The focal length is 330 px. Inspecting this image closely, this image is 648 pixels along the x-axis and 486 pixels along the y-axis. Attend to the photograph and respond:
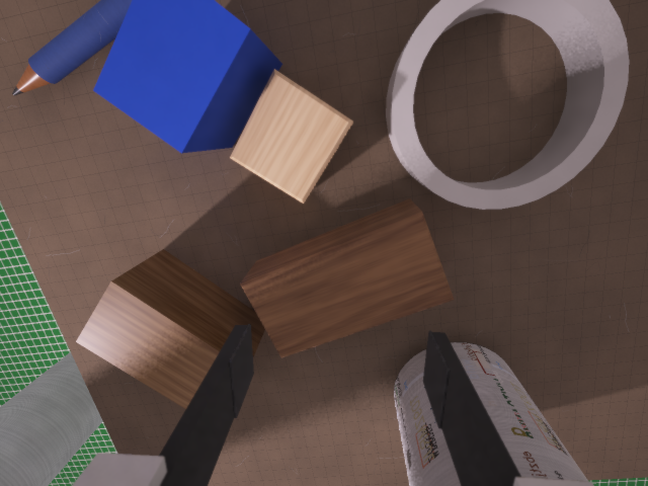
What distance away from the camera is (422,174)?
0.150 meters

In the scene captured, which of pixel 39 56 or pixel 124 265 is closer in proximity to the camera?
pixel 39 56

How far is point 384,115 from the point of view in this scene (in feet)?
0.543

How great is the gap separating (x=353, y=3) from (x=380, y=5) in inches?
0.47

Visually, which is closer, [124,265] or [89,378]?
[124,265]

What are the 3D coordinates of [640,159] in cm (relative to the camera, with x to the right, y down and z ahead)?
(15.7, -4.1, 16.4)

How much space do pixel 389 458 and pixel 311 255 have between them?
17.5cm

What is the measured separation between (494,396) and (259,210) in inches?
5.93

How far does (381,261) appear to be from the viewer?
154 millimetres

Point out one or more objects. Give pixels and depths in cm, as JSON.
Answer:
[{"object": "block", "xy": [348, 279], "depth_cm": 15.8}, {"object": "marker", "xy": [74, 45], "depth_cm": 15.4}, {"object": "can", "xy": [503, 409], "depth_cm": 14.9}]

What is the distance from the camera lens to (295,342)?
0.171m

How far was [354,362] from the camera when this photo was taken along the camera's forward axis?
212 millimetres

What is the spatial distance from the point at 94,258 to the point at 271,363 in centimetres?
12.8

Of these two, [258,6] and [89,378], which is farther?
[89,378]

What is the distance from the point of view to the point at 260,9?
15.5cm

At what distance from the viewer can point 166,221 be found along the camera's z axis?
7.52 inches

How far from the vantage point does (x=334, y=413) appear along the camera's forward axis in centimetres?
22.6

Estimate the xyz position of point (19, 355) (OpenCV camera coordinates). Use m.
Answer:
(-1.159, 0.430, 1.260)
